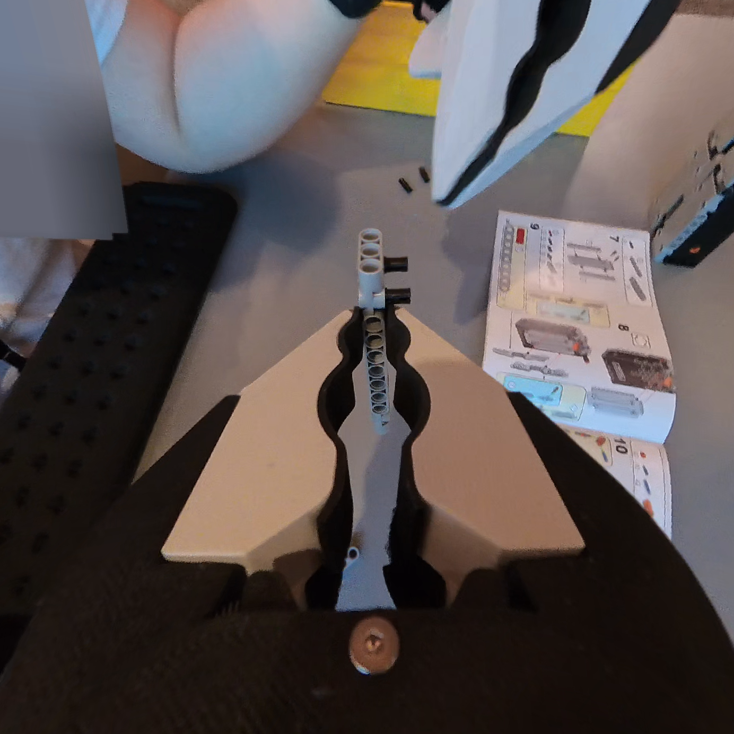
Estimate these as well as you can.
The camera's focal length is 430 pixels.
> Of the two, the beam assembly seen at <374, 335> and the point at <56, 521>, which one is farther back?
The point at <56, 521>.
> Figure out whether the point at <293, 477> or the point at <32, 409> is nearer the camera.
The point at <293, 477>.
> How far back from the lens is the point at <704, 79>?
Roughly 41.6 cm.
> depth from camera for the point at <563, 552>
Roughly 6.5 cm.
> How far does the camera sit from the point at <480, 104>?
Roughly 12.0 cm.
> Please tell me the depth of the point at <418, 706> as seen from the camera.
Roughly 4.7 cm.
